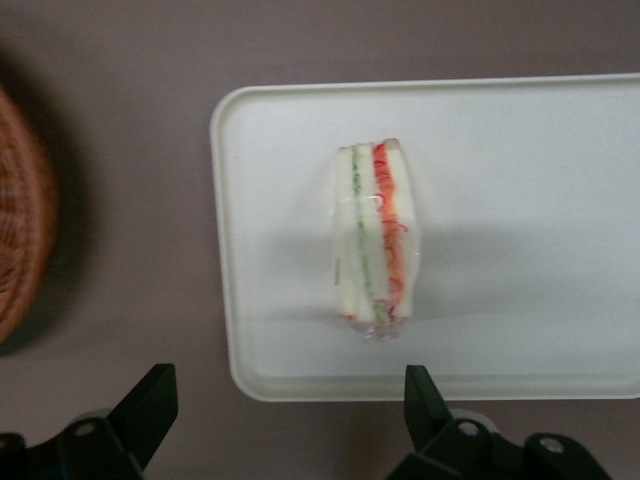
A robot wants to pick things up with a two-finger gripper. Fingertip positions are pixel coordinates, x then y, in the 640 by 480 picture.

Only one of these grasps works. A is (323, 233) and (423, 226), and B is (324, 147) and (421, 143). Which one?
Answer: A

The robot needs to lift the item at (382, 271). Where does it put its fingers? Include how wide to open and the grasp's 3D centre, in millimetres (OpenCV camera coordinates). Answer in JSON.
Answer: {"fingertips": [[319, 232], [428, 227]], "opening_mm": 77, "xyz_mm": [36, -11, 277]}

